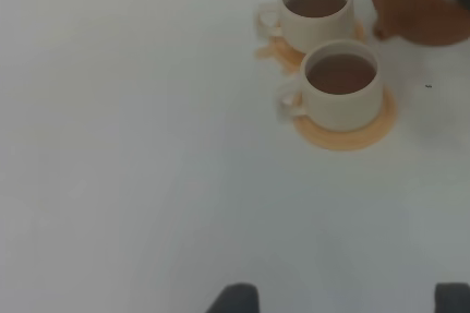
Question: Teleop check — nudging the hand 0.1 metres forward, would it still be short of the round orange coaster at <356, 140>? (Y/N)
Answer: Y

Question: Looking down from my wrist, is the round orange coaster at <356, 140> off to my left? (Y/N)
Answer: N

